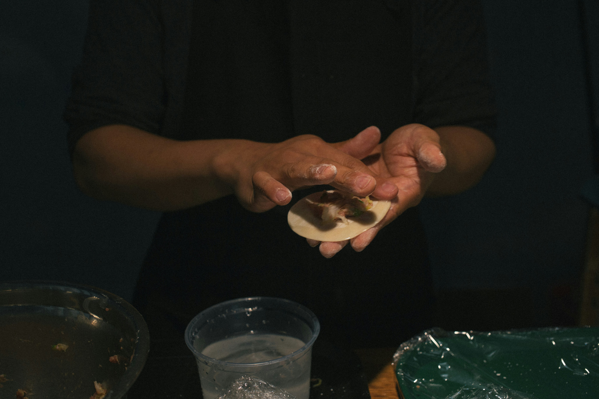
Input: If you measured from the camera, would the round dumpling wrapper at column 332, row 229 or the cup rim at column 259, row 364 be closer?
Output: The cup rim is the nearer one.
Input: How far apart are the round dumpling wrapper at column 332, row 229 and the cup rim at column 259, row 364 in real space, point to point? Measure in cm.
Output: Around 17.0 cm, point to point.
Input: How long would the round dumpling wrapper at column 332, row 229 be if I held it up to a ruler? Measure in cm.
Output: My estimate is 9.3 cm.
